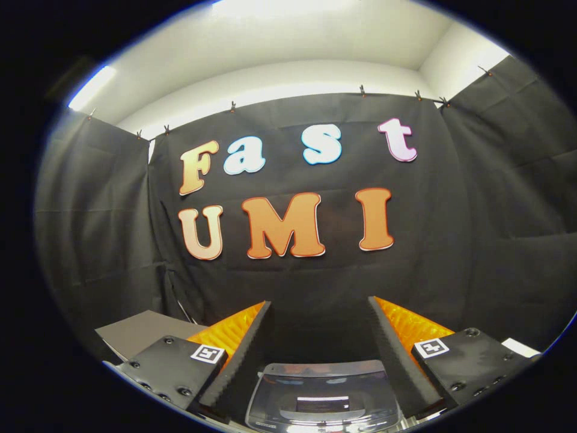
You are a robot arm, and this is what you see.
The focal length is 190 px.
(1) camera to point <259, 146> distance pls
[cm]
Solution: 97.0 cm.
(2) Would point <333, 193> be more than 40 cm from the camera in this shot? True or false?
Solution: True.
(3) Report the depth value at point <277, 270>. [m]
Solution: 0.889 m.
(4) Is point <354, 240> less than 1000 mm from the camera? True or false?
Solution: True.
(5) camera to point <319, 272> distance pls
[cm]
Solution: 85.2 cm.
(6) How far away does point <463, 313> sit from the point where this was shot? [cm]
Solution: 57.6 cm.
